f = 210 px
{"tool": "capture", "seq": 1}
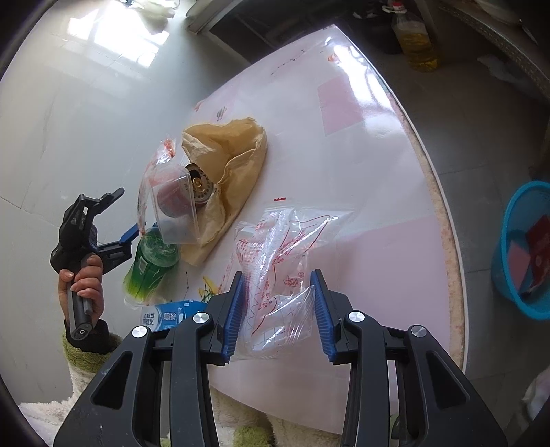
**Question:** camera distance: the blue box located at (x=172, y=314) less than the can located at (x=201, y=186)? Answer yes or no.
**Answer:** yes

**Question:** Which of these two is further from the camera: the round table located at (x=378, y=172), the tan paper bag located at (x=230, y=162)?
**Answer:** the tan paper bag

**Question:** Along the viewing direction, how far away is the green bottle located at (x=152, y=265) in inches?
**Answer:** roughly 10.7 inches

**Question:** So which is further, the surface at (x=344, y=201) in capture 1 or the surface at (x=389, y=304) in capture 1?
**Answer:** the surface at (x=344, y=201) in capture 1

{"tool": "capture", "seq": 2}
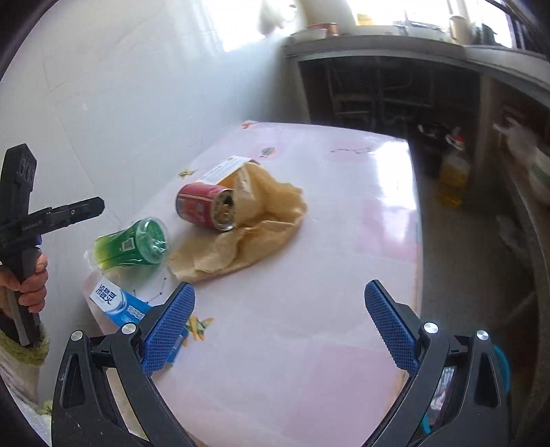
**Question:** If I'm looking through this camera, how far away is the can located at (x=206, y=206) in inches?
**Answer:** roughly 10.4 inches

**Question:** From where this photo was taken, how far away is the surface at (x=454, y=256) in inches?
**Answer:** roughly 24.7 inches

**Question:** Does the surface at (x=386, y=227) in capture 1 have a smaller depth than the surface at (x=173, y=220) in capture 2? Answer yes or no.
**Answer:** yes

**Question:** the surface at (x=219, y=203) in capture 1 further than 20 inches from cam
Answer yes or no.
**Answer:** no

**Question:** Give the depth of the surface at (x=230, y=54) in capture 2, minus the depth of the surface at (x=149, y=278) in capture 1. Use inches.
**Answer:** 11.9 inches

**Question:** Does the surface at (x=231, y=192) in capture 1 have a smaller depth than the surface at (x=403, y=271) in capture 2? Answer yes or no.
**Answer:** no

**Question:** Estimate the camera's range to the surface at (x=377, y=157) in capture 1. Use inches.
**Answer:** roughly 5.8 inches

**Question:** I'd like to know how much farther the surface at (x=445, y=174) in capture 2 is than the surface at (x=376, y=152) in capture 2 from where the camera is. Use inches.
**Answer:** roughly 14.9 inches

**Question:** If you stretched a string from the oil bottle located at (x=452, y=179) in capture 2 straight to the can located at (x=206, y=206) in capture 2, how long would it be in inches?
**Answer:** roughly 40.3 inches

